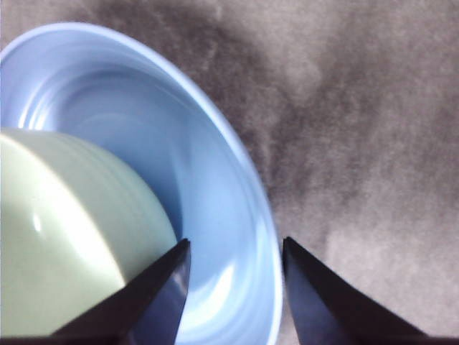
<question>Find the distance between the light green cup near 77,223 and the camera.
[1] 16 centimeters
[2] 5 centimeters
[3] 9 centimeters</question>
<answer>1</answer>
